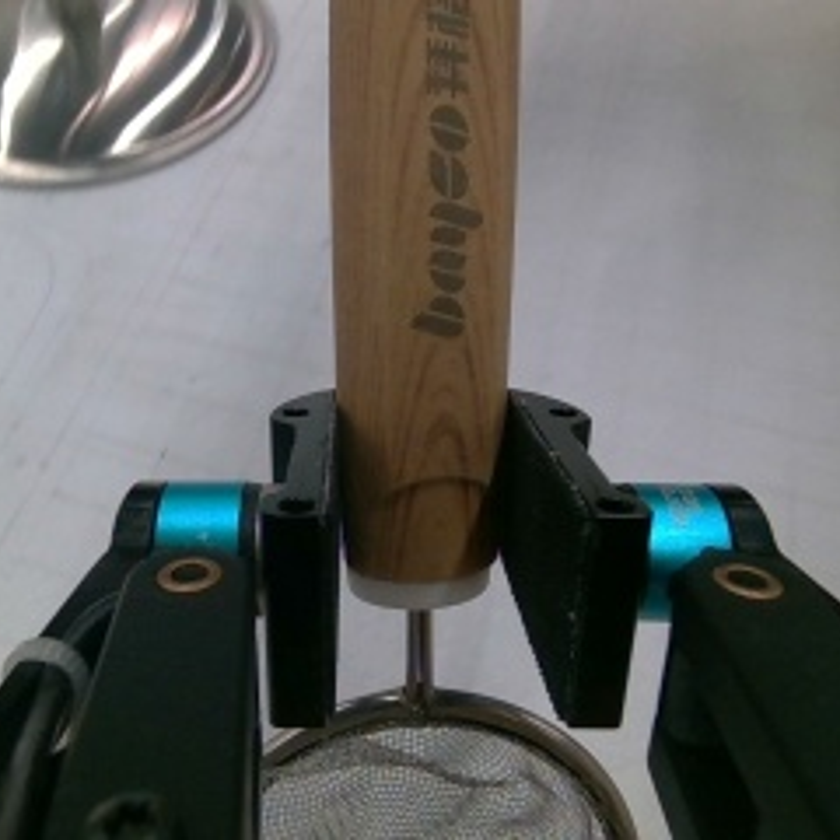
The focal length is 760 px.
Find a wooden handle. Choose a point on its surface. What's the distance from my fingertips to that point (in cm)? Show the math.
Where the fingertips would meet: at (418, 462), depth ≈ 11.2 cm
Wooden handle: at (425, 54), depth ≈ 8.6 cm
Ahead = object depth - fingertip depth = 8.6 - 11.2 = -2.6 cm
Right of the fingertips ≈ -0.2 cm
Down from the fingertips ≈ -4.8 cm
Straight-line distance = sqrt(ahead^2 + right^2 + down^2) = sqrt((-2.6)^2 + (-0.2)^2 + (-4.8)^2) = 5.5 cm
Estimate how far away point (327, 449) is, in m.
0.09
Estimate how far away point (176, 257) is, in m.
0.25
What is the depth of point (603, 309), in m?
0.23
